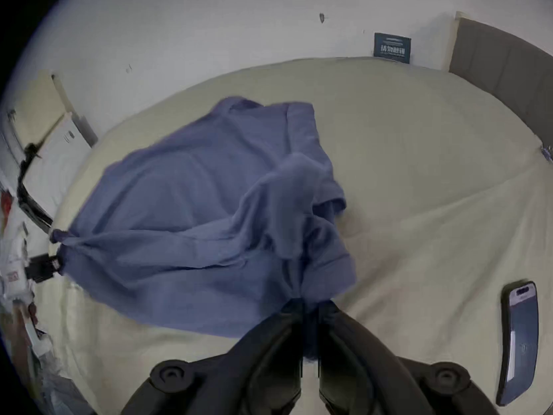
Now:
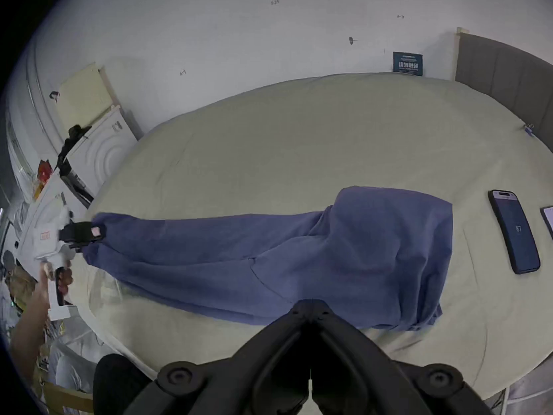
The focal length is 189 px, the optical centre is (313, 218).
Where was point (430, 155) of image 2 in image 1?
[425, 223]
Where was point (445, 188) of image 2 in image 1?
[439, 302]
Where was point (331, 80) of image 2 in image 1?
[293, 68]
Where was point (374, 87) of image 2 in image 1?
[348, 77]
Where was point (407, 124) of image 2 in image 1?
[391, 147]
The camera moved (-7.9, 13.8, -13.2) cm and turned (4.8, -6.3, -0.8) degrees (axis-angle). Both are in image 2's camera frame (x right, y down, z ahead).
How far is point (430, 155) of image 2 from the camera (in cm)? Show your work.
In image 1: (425, 223)
Lens distortion: too large to triangulate
Depth ≈ 29.6 cm
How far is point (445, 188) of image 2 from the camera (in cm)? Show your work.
In image 1: (439, 302)
Lens distortion: too large to triangulate
Depth ≈ 25.0 cm
